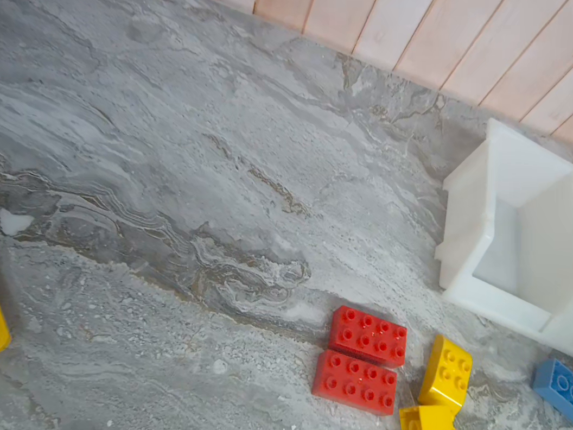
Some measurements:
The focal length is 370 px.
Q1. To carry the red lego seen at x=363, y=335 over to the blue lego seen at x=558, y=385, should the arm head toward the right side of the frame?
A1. yes

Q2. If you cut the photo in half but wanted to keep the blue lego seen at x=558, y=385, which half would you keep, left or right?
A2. right

